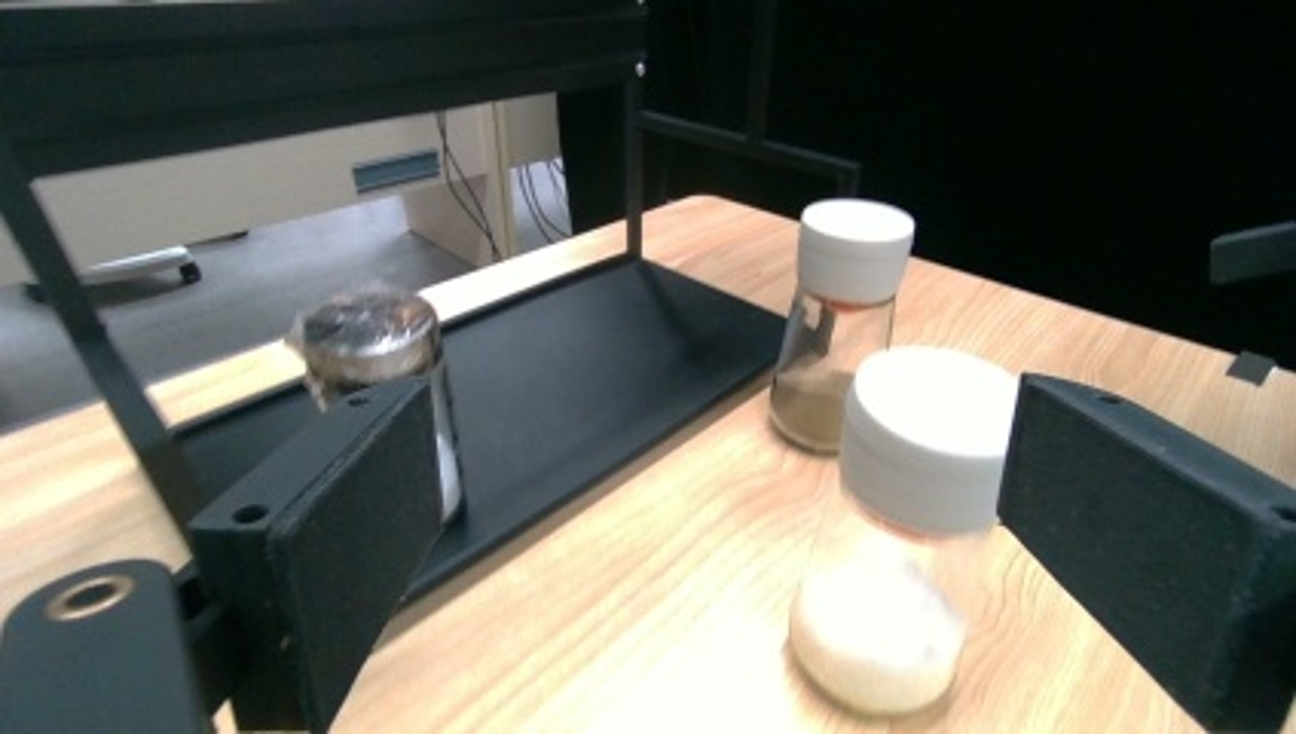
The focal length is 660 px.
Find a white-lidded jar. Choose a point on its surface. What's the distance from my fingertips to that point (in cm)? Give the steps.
Where the fingertips would meet: pixel (708, 406), depth ≈ 11.2 cm
White-lidded jar: pixel (857, 233), depth ≈ 32.4 cm
Ahead = object depth − fingertip depth = 32.4 − 11.2 = 21.2 cm
Right of the fingertips ≈ 9.3 cm
Down from the fingertips ≈ -7.2 cm
Distance = √(ahead² + right² + down²) = √(21.2² + 9.3² + (-7.2)²) = 24.2 cm
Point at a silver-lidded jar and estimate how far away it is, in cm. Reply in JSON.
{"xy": [365, 341], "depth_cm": 26.4}
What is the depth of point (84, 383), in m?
1.565
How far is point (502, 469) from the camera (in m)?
0.357
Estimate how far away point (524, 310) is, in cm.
51.0
